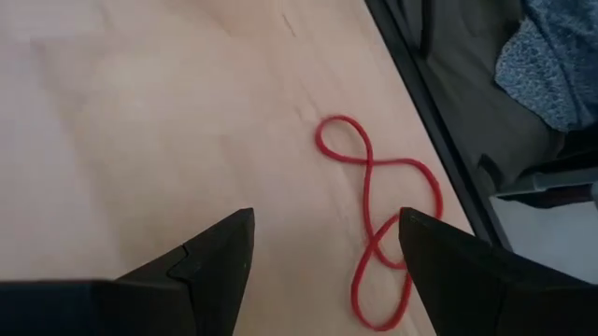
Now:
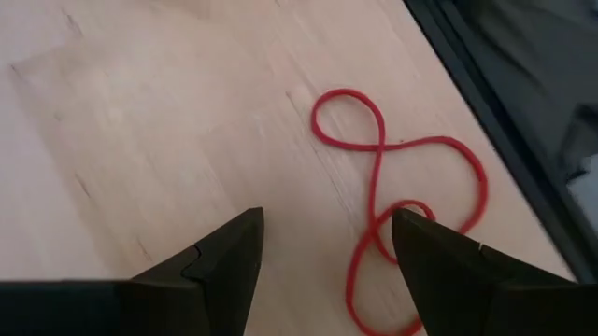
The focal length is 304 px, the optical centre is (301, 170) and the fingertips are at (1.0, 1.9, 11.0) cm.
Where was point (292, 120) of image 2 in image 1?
[300, 132]
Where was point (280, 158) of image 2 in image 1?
[289, 163]
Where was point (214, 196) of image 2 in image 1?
[228, 193]
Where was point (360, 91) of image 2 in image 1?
[354, 118]
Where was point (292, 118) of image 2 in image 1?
[300, 130]
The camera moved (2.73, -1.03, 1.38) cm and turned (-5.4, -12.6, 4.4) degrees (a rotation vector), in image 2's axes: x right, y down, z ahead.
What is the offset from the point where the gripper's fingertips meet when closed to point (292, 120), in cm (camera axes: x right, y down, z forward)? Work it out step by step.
Match in image 1: (300, 132)
Lens distortion: small
Corrected for the turn = (300, 132) rotated by (5.4, 12.6, -4.4) degrees = (364, 99)
Shift in x = 364 - 292 = 72 px
Pixels from centre = 364 - 301 = 63 px
Depth = (focal length × move right - pixels from centre × move ahead) / shift = (304 × 2.73 - 63 × 1.38) / 72 = (829.92 - 86.94) / 72 = 742.98 / 72 = 10.3 cm
Right of the camera = (x - centre x) × depth / focal length = (292 - 301) × 10.3 / 304 = -0.3 cm
Down from the camera = (y - centre y) × depth / focal length = (120 - 170) × 10.3 / 304 = -1.7 cm
From the fingertips = (right, down, depth) - fingertips = (-0.3, -1.7, 10.3) - (1.0, 1.9, 11.0) = (-1.3, -3.6, -0.7) cm
Would closing now pinch that exact spot? no
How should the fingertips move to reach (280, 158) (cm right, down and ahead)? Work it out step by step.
Match in image 1: (289, 163)
Lens distortion: small
Corrected for the turn = (289, 163) rotated by (5.4, 12.6, -4.4) degrees = (355, 132)
Shift in x = 355 - 280 = 75 px
Pixels from centre = 355 - 301 = 54 px
Depth = (focal length × move right - pixels from centre × move ahead) / shift = (304 × 2.73 - 54 × 1.38) / 75 = (829.92 - 74.52) / 75 = 755.4 / 75 = 10.1 cm
Right of the camera = (x - centre x) × depth / focal length = (280 - 301) × 10.1 / 304 = -0.7 cm
Down from the camera = (y - centre y) × depth / focal length = (158 - 170) × 10.1 / 304 = -0.4 cm
From the fingertips = (right, down, depth) - fingertips = (-0.7, -0.4, 10.1) - (1.0, 1.9, 11.0) = (-1.7, -2.3, -0.9) cm
Would closing now pinch that exact spot? no
